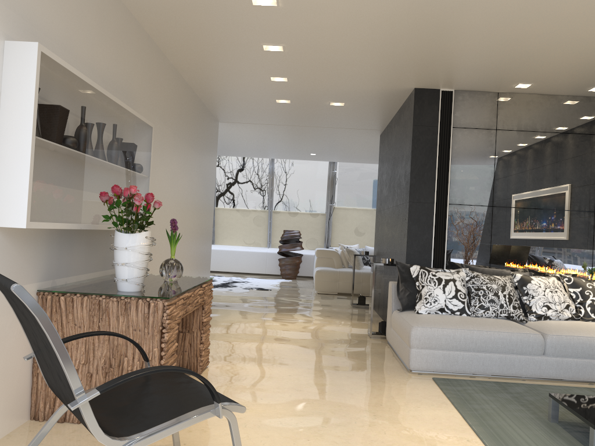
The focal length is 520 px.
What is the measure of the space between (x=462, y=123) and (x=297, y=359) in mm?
3242

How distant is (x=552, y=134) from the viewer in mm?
5852

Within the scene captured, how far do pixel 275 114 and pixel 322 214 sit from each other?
6.28 m

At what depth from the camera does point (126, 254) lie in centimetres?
308

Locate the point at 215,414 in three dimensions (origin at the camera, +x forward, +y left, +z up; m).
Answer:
(2.06, 0.33, -0.76)

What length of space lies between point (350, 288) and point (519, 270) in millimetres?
4516

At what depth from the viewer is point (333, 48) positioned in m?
4.79

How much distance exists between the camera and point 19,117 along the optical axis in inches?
100

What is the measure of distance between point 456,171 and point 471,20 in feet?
7.04

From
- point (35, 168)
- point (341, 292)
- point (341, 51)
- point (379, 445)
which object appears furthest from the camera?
point (341, 292)

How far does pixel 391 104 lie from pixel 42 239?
190 inches

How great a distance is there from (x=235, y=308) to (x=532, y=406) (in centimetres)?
474

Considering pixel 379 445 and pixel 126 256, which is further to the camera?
pixel 126 256

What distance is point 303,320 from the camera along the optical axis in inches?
271

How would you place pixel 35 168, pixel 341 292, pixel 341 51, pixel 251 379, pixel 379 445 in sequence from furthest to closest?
pixel 341 292 → pixel 341 51 → pixel 251 379 → pixel 379 445 → pixel 35 168

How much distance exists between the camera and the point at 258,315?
7100 millimetres

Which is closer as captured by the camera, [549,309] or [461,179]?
[549,309]

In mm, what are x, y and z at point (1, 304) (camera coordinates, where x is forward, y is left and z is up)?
(2647, 1521, -419)

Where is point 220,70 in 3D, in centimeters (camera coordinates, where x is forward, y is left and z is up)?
(565, 84, 167)

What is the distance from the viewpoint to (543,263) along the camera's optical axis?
582 centimetres

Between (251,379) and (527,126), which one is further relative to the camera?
(527,126)

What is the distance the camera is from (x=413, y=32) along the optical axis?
432 centimetres

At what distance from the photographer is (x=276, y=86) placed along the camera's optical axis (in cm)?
617
